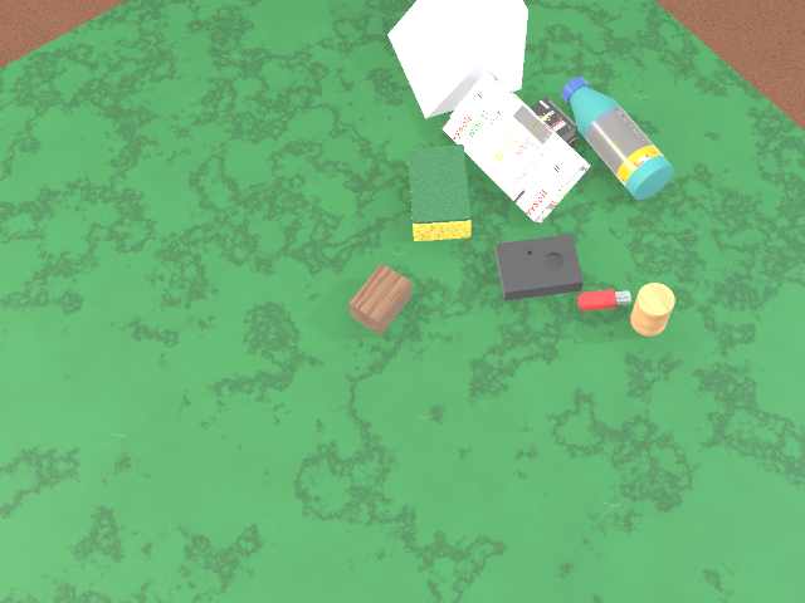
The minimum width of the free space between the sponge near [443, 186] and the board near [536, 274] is 3 cm.
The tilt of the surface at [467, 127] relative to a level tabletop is 37 degrees.
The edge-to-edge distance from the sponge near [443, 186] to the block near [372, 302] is 5 cm.
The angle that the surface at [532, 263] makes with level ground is 0 degrees.
